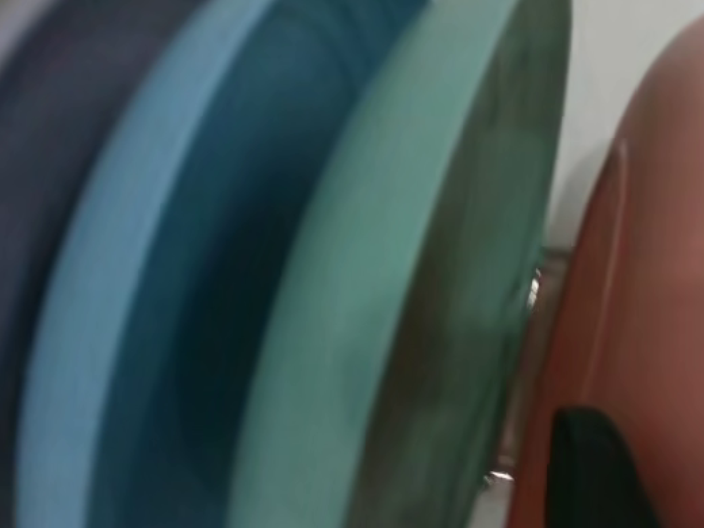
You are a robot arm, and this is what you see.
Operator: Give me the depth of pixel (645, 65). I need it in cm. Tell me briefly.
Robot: The estimated depth of pixel (645, 65) from the camera is 30.9 cm.
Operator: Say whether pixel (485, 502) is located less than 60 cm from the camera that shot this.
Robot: yep
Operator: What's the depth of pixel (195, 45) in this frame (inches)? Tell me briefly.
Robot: The z-distance from the camera to pixel (195, 45) is 5.7 in.
